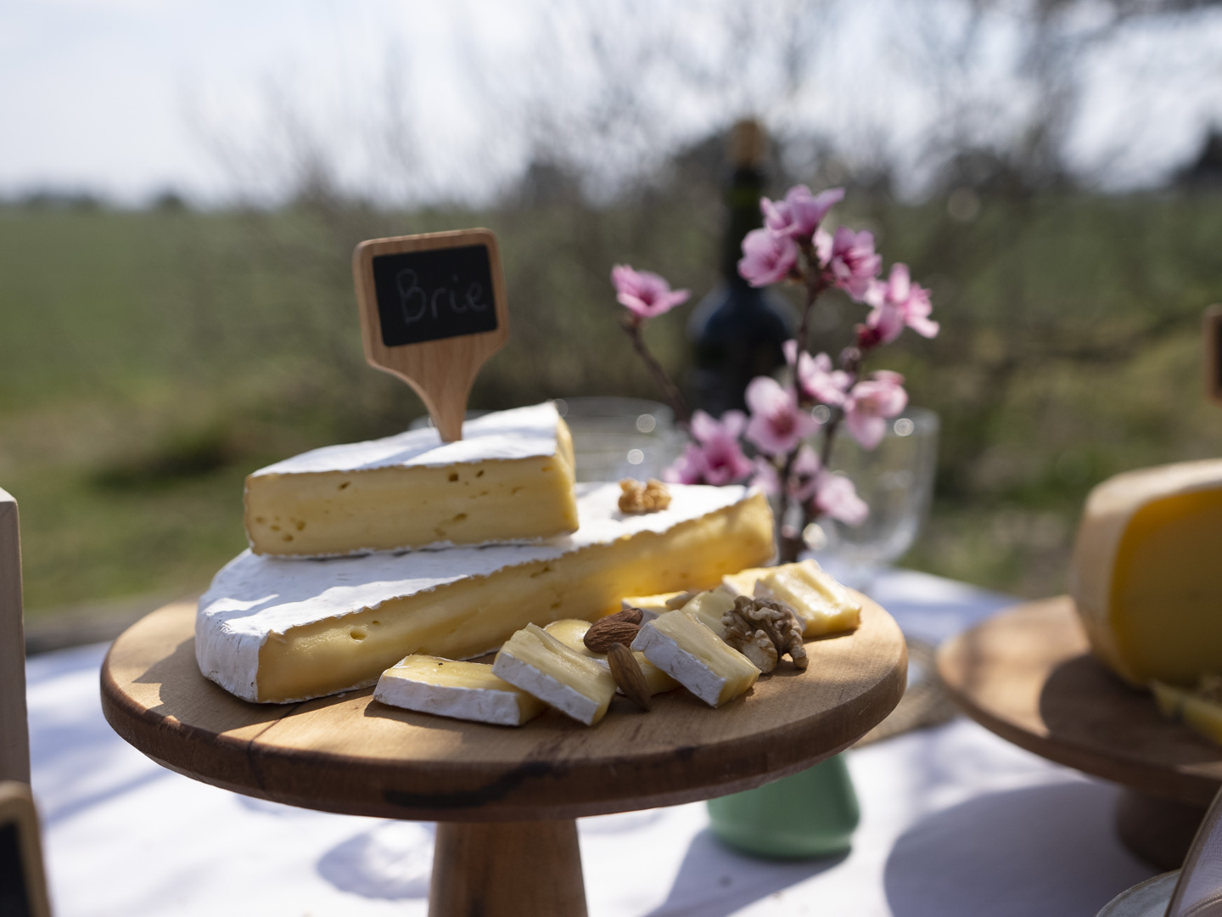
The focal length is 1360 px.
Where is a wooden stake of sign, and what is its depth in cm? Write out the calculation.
Position in the image: (434, 313)
Opposite edges: (422, 235), (451, 441)
Span in pixels = √((451 − 422)² + (441 − 235)²) = 208 px
True span ≈ 9.2 cm
Distance = focal length × true span ÷ span in pixels = 1360 × 9.2 ÷ 208 = 60.2 cm
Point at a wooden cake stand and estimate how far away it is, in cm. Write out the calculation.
Position in the image: (492, 764)
Opposite edges: (108, 718), (857, 738)
Span in pixels = √((857 − 108)² + (738 − 718)²) = 749 px
True span ≈ 25.6 cm
Distance = focal length × true span ÷ span in pixels = 1360 × 25.6 ÷ 749 = 46.5 cm
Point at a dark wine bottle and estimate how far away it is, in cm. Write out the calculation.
Position in the image: (735, 302)
Opposite edges: (725, 410), (751, 120)
Span in pixels = √((751 − 725)² + (410 − 120)²) = 291 px
True span ≈ 17.0 cm
Distance = focal length × true span ÷ span in pixels = 1360 × 17.0 ÷ 291 = 79.5 cm
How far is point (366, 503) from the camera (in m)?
0.573
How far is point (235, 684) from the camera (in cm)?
49.6
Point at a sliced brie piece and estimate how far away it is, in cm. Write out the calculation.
Position in the image: (456, 591)
Opposite edges: (197, 649), (769, 522)
Span in pixels = √((769 − 197)² + (649 − 522)²) = 586 px
True span ≈ 23.7 cm
Distance = focal length × true span ÷ span in pixels = 1360 × 23.7 ÷ 586 = 55.0 cm
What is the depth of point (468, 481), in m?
0.573
